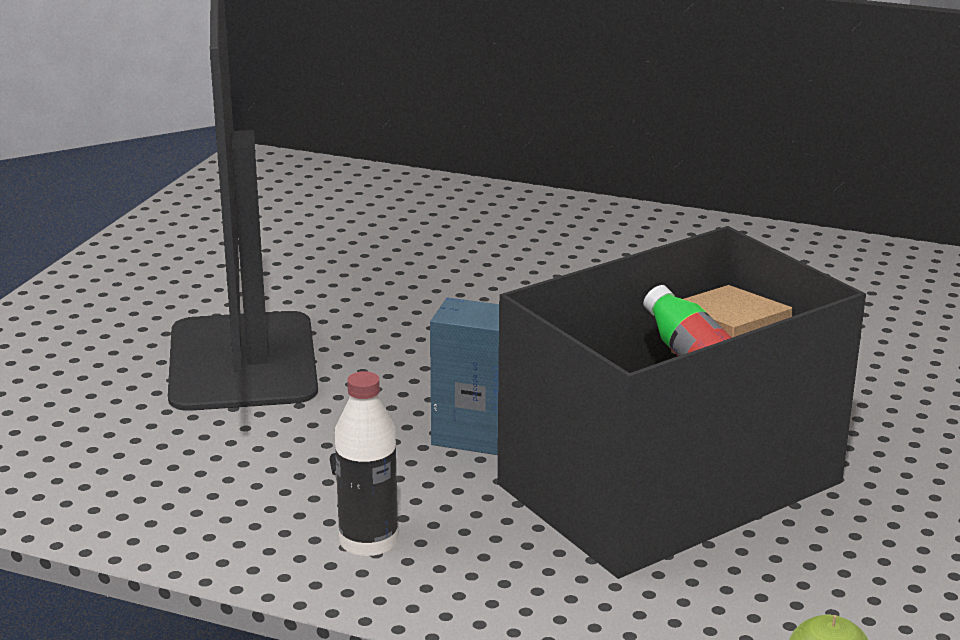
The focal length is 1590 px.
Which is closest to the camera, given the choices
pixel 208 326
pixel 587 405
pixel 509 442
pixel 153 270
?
pixel 587 405

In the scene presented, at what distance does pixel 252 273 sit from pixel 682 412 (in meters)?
0.579

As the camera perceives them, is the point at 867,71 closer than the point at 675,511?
No

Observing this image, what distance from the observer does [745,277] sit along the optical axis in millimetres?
1703

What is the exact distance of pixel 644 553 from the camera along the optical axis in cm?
152.1

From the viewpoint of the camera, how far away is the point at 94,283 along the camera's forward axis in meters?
2.084

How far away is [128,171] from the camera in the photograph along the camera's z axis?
4.202m

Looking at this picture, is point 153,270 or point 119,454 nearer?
point 119,454

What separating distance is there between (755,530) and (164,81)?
10.338 feet

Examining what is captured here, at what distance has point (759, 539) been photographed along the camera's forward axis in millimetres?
1573

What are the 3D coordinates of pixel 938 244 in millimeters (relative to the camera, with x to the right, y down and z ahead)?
(635, -105, 2206)

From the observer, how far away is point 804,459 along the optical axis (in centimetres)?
161.1

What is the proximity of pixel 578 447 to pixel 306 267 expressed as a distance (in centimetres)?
72.5

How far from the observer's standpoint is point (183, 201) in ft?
7.648

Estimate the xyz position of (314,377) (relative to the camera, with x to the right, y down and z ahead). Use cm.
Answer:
(-19.1, 6.6, 184.1)

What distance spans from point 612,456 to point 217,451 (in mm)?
474

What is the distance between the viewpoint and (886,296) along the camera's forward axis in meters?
2.060
